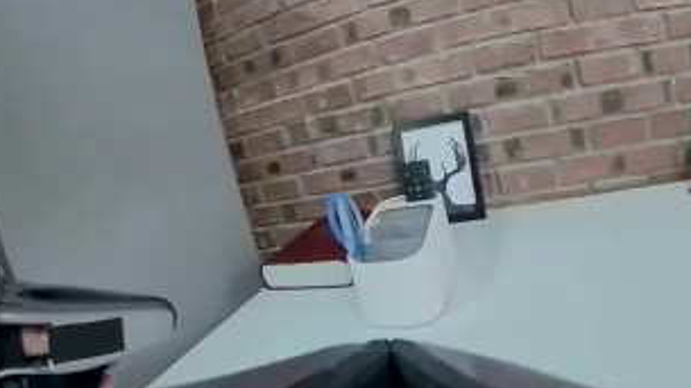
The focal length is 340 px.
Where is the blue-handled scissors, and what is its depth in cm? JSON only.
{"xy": [343, 216], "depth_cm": 38.6}
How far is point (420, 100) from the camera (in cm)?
66.8
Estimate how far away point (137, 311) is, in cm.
15.5
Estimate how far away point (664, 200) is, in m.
0.490
